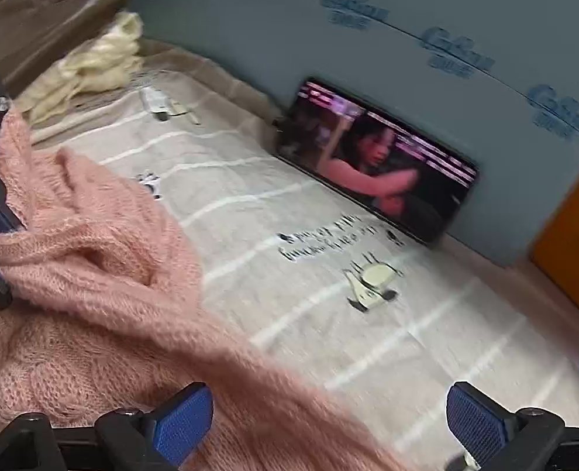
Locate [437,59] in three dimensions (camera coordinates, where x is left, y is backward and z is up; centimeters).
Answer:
(-10.5, -29.2, 13.3)

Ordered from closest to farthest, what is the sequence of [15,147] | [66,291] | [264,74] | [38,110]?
[66,291]
[15,147]
[38,110]
[264,74]

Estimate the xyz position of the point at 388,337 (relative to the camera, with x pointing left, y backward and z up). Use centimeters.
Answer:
(-5.4, -23.3, -5.6)

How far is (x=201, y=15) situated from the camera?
0.385 meters

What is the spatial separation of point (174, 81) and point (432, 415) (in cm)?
35.9

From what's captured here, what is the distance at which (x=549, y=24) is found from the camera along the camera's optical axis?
0.766 ft

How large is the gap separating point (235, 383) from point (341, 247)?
0.172m

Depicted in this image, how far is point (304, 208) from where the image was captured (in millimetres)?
319

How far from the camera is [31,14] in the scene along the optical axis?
0.329 meters

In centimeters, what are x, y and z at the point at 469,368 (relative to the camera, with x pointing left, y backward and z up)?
(-11.1, -24.5, -8.1)

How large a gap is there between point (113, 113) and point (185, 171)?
104mm

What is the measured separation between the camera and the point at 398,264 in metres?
0.301

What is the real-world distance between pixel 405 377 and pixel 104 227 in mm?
162

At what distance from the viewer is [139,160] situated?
0.311 m

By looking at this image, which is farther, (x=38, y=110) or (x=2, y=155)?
(x=38, y=110)

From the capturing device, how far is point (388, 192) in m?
0.335

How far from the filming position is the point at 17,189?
16.4 centimetres

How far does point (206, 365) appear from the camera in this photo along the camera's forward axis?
14.3cm

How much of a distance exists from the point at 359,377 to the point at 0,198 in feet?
0.615

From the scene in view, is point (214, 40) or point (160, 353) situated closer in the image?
point (160, 353)

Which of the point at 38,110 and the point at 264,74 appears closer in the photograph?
the point at 38,110

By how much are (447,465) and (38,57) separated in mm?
388

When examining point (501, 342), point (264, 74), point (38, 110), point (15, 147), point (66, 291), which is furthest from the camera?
point (264, 74)
